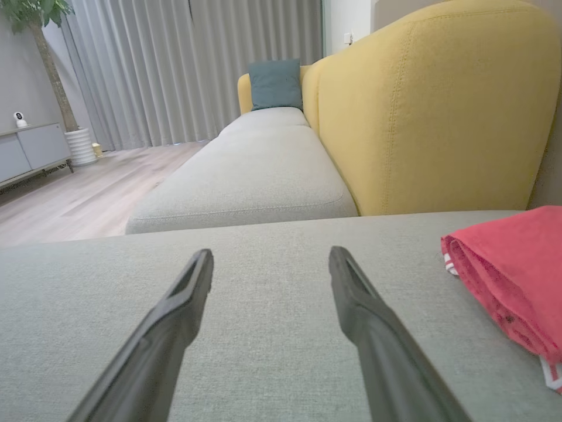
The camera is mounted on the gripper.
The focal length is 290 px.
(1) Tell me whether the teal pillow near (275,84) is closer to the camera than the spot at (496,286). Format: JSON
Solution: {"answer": false}
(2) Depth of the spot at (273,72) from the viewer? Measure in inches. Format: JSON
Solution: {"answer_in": 105.2}
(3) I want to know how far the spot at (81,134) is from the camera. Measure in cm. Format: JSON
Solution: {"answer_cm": 306.7}
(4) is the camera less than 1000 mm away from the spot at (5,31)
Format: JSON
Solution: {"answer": false}
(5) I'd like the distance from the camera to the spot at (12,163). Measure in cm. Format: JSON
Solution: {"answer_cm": 219.4}
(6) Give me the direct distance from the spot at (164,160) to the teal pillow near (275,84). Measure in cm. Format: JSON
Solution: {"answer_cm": 132.1}
